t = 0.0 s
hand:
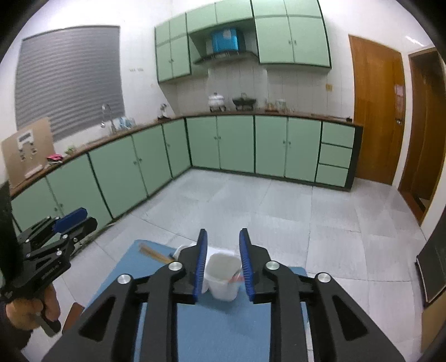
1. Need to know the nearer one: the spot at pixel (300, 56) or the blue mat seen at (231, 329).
The blue mat seen at (231, 329)
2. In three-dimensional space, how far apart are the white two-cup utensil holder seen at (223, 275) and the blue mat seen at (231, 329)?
Around 14 cm
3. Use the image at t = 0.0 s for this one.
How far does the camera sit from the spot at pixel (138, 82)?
Around 182 cm
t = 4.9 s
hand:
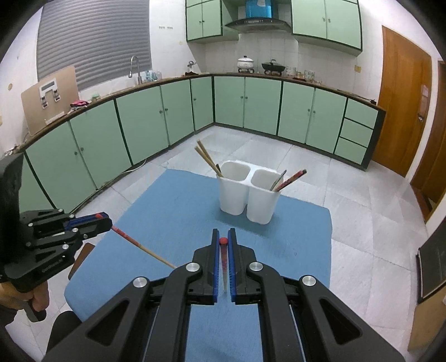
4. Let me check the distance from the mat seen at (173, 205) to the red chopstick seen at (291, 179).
Around 33 cm
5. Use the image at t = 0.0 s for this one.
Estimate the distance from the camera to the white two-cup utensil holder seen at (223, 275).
Around 34 cm
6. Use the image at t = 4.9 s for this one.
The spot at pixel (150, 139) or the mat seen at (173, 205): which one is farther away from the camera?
The spot at pixel (150, 139)
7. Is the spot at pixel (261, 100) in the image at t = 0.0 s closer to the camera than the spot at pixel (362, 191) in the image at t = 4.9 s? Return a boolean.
False
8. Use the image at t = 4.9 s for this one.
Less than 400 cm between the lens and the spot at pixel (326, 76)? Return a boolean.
True
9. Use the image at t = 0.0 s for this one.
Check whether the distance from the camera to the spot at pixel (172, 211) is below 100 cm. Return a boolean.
False
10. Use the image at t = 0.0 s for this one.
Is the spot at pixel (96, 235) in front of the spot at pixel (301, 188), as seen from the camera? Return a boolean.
True
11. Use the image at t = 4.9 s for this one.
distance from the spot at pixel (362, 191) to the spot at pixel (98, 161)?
Around 242 cm
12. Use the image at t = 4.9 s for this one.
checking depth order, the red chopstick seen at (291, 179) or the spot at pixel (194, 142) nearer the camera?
The red chopstick seen at (291, 179)
